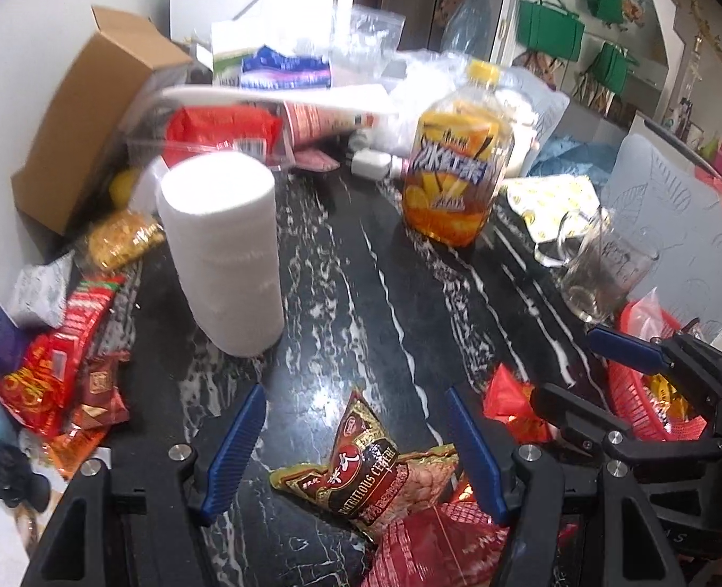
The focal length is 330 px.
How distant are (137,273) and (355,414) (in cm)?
25.6

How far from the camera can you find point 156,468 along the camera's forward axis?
0.06 metres

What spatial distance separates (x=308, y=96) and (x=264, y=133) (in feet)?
0.22

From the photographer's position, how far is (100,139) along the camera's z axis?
0.726 ft

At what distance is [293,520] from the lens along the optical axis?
157 millimetres

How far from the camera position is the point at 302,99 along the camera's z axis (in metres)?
0.31

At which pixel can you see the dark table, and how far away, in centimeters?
(396, 315), 27.5 centimeters

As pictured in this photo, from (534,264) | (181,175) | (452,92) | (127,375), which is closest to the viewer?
(181,175)

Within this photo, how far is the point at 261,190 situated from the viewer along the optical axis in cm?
15.5

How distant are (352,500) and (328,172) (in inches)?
15.88

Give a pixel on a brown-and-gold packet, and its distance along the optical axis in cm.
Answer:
(359, 480), 14.1 cm

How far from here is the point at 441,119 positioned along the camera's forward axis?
268 mm

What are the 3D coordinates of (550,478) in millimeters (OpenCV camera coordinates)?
(48, 46, 61)

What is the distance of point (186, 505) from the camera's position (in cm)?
5.4

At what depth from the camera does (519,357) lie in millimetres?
259

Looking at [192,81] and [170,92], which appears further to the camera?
[192,81]

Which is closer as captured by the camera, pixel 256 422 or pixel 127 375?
pixel 256 422

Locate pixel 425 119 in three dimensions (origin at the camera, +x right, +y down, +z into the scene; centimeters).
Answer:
(6.3, -16.8, 27.9)

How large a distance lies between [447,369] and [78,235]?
0.42 metres
